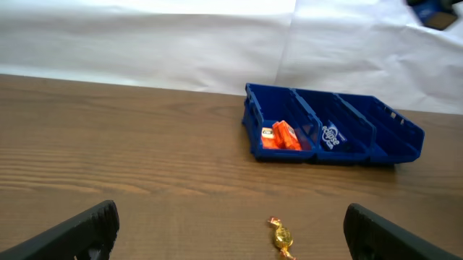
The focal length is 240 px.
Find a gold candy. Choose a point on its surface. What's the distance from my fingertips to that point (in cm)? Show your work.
Where the fingertips would meet: at (227, 217), depth ≈ 9.6 cm
Gold candy: at (283, 238), depth ≈ 26.9 cm
Ahead = object depth - fingertip depth = 26.9 - 9.6 = 17.3 cm
Right of the fingertips ≈ 6.6 cm
Down from the fingertips ≈ 8.9 cm
Distance = sqrt(ahead^2 + right^2 + down^2) = sqrt(17.3^2 + 6.6^2 + 8.9^2) = 20.5 cm
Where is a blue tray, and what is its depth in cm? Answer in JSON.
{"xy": [385, 137], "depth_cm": 46.7}
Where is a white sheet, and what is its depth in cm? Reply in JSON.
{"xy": [197, 45], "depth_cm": 54.3}
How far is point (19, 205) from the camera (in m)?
0.27
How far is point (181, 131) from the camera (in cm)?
44.7
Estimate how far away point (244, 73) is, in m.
0.59
